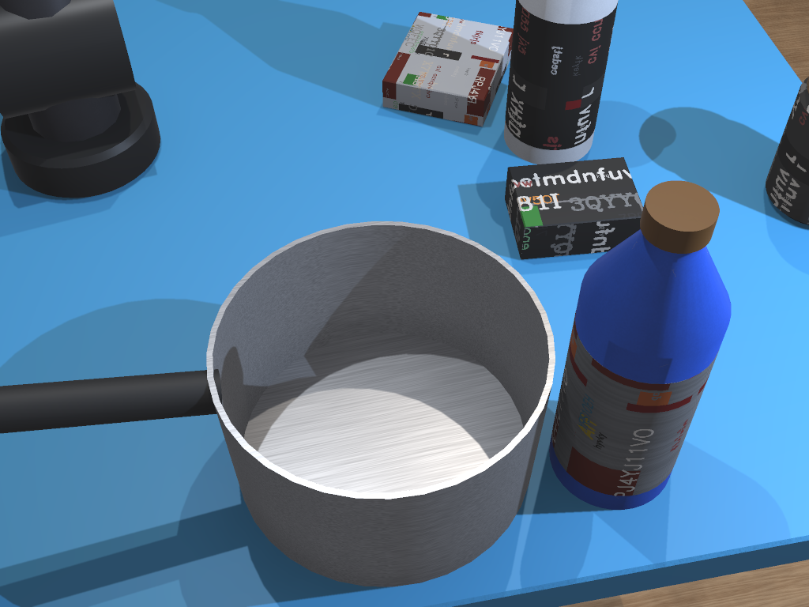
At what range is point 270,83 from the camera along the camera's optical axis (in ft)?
2.543

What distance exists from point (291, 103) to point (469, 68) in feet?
0.448

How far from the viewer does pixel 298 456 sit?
554 millimetres

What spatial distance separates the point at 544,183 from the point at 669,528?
23.9 centimetres

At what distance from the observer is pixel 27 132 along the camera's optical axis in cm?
68.5

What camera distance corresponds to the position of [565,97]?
0.666m

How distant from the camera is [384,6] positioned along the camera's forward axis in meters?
0.841

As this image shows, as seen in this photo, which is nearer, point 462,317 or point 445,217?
point 462,317

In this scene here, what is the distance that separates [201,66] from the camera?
78.9 cm

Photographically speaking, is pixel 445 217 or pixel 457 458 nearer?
pixel 457 458

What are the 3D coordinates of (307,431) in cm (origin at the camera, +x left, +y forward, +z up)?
(5.5, 56.5, -7.2)

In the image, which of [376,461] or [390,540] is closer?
[390,540]

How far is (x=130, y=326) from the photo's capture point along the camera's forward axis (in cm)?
62.0

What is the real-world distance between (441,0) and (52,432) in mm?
489

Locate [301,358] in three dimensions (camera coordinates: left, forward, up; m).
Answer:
(0.062, 0.598, -0.033)

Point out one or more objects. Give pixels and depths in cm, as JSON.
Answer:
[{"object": "pot", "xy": [357, 398], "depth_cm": 57.9}, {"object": "box", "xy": [448, 69], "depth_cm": 74.4}]

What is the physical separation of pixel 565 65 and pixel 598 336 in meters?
0.263

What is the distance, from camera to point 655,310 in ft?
1.399
